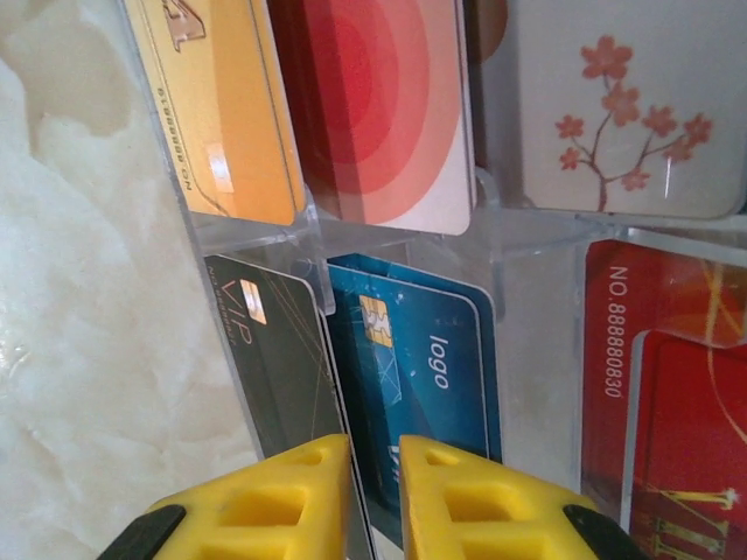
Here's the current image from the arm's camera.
**From the camera's viewpoint, should the blue card at (432,350) be moved right or left to close the sideways gap to the black VIP card at (274,362)?**
left

**Would choosing the black VIP card at (274,362) be an error if the request was for whichever of the black VIP card at (274,362) and the blue card at (432,350) is further left in the image?**
no

